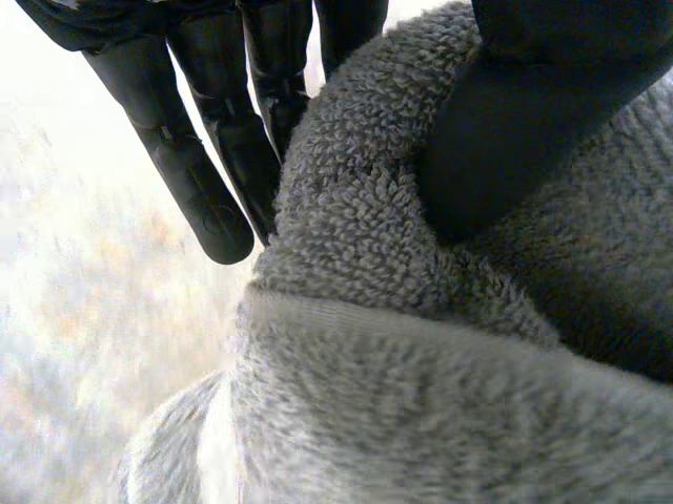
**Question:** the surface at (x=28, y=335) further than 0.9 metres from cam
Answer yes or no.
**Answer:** No

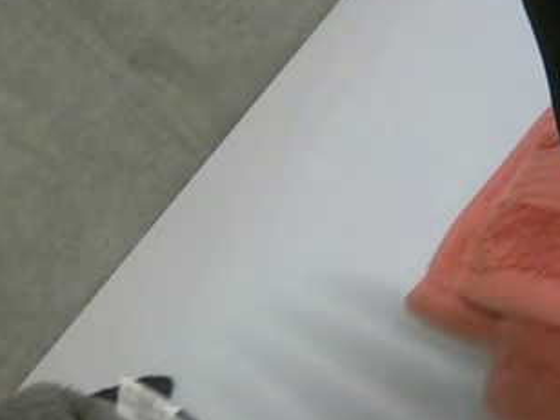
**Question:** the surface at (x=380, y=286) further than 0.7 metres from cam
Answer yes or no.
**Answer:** No

